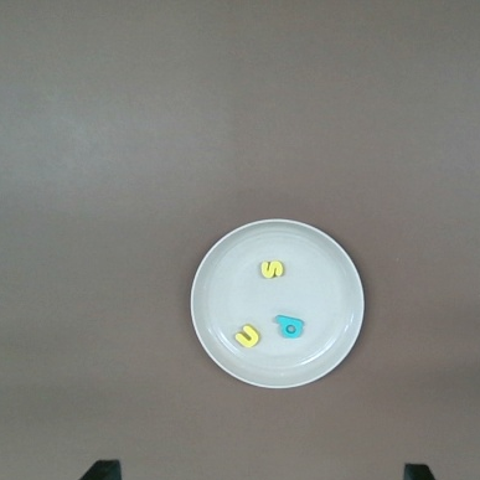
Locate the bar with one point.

I can't find the bar in this picture.

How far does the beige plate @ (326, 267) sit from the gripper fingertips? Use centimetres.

40.4 cm

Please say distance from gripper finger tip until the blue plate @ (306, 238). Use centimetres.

I can't answer that: there isn't a blue plate in the photo.

